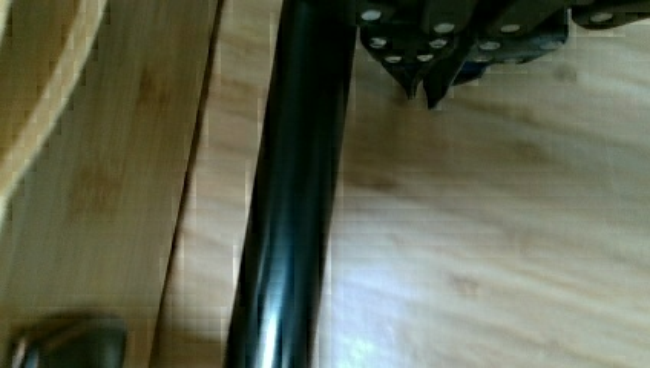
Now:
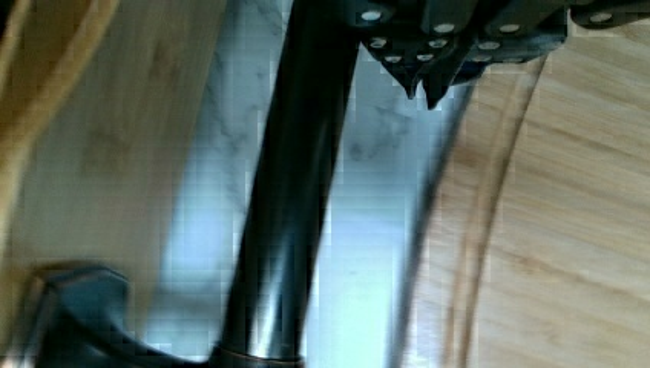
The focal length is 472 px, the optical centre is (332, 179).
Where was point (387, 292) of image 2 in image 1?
out of view
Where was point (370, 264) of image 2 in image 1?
out of view
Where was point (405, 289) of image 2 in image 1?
out of view
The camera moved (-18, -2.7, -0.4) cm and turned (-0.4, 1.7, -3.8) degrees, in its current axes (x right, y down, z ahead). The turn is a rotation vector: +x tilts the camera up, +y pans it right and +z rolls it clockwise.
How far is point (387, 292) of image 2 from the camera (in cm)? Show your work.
Match in image 1: out of view, so can't triangulate
Estimated depth ≈ 20.0 cm
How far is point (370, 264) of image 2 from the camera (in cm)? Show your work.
Match in image 1: out of view, so can't triangulate
Estimated depth ≈ 20.2 cm
